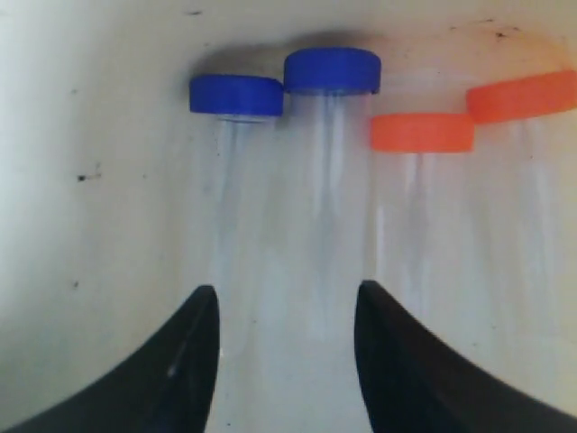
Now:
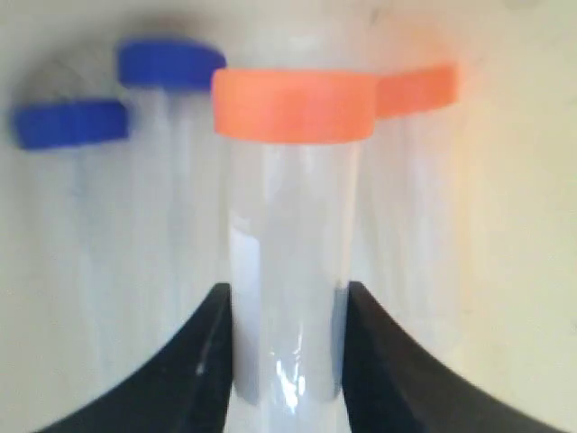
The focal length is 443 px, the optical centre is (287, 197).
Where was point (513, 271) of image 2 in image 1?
out of view
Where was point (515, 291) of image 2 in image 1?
out of view
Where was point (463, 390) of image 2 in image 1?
on the gripper
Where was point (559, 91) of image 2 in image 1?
out of view
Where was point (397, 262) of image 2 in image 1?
[533, 272]
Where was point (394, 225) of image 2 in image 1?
[529, 234]
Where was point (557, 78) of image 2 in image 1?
out of view
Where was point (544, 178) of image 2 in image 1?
out of view
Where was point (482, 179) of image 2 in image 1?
out of view
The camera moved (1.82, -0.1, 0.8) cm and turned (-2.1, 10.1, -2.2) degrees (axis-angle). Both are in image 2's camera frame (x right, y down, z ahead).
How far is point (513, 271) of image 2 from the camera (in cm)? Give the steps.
Same point in image 1: out of view, so can't triangulate
Depth: about 20.1 cm
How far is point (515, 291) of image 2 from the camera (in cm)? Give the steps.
Same point in image 1: out of view, so can't triangulate
Depth: about 20.3 cm
